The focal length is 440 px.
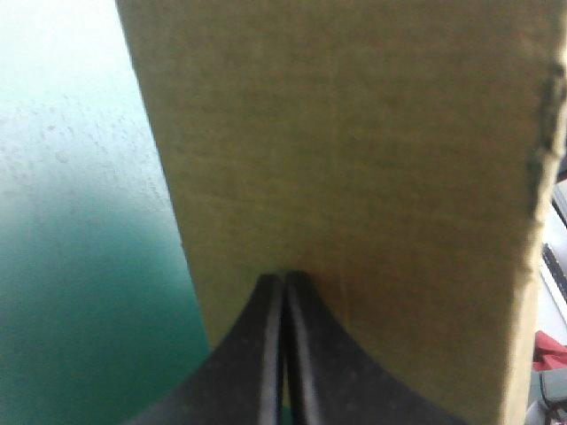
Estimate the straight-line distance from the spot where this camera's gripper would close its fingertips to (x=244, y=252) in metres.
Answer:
0.021

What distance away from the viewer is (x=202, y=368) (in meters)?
0.074

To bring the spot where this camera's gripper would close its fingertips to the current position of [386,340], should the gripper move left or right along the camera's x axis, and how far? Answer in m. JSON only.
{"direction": "right", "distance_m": 0.026}

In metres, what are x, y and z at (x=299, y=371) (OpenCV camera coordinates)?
(0.003, 0.031, 0.075)

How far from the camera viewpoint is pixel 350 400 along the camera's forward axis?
0.063 meters

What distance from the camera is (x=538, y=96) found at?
0.246 feet

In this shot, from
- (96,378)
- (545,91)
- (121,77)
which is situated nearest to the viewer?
(545,91)

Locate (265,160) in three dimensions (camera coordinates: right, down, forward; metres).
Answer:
(-0.004, -0.008, 0.112)

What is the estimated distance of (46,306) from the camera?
291mm

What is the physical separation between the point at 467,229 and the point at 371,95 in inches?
1.33

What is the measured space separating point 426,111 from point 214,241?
0.077m

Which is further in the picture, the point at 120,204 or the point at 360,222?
the point at 120,204

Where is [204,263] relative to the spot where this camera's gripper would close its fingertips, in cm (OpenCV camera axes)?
(-2.6, -0.8, 2.4)

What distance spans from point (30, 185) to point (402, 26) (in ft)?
1.014

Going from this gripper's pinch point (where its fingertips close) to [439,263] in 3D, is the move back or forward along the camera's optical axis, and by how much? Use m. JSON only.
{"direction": "back", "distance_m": 0.023}

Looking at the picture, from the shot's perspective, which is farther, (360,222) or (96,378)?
(96,378)

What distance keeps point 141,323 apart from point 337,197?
27.7cm

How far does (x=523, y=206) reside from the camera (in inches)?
3.27

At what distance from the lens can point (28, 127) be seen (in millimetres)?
330

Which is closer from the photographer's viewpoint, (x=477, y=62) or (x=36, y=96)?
(x=477, y=62)

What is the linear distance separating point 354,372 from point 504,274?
0.132 feet

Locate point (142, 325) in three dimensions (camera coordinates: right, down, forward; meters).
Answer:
(-0.104, 0.102, 0.333)

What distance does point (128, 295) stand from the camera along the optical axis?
0.335m

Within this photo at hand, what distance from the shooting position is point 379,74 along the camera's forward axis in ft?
0.285

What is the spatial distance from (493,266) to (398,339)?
0.034 meters

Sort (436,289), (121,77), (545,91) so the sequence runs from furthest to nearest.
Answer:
1. (121,77)
2. (436,289)
3. (545,91)

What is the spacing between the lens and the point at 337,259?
0.112 m
